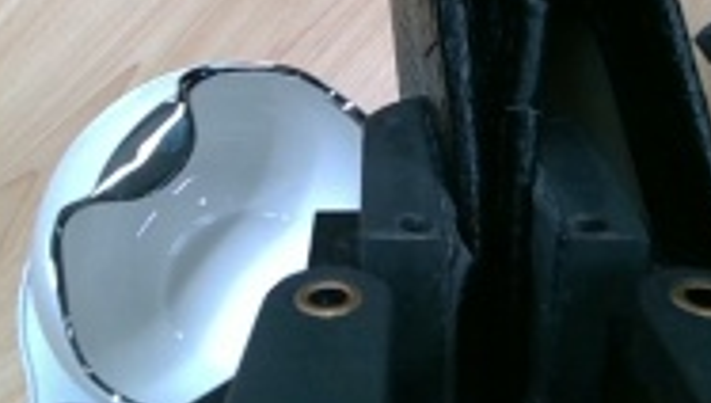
Query: Can you tell if the spot at [366, 93] is closer to the camera than the spot at [279, 142]?
Result: nope
Query: What is the depth value of the spot at [222, 264]?
Result: ~35.8 cm
Query: I'd like the distance from the camera to the spot at [5, 191].
Result: ~38.7 cm
Query: Can you tell how far the spot at [93, 142] is from the camera?
Result: ~27.3 cm
Query: How far is the spot at [5, 191] from the spot at [74, 366]?
Result: ~15.2 cm
Query: What distance separates the spot at [279, 142] from the spot at [222, 264]?
Result: ~6.6 cm
Query: what is distance of the spot at [74, 366] to the camera
Result: ~26.6 cm
